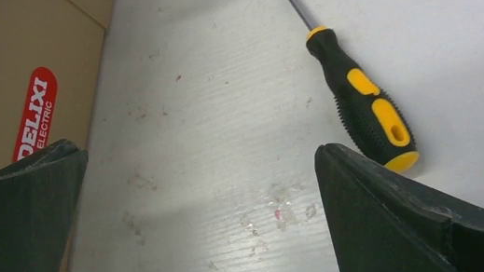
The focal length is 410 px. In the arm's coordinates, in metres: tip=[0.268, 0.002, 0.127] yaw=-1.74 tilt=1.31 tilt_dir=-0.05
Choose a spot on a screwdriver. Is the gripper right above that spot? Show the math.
Screwdriver: pixel (372, 118)
Where the gripper would land: (279, 200)
Offset right in the image ≈ 0.060 m
Offset up in the image ≈ 0.035 m
Image right, in the arm's axes = (cos(yaw), sin(yaw)) = (cos(-1.74), sin(-1.74)) = (-0.168, -0.986)
Image up, in the arm's axes = (-sin(yaw), cos(yaw)) = (0.986, -0.168)
Move = offset right · image right + offset up · image up = 0.060 · (-0.168, -0.986) + 0.035 · (0.986, -0.168) = (0.024, -0.065) m
Goal = tip + move = (0.268, 0.002) + (0.024, -0.065) = (0.292, -0.063) m
Length of the move = √(0.024² + (-0.065)²) = 0.069 m
Lined up (within 0.02 m)? 0.069 ≥ 0.02, so no
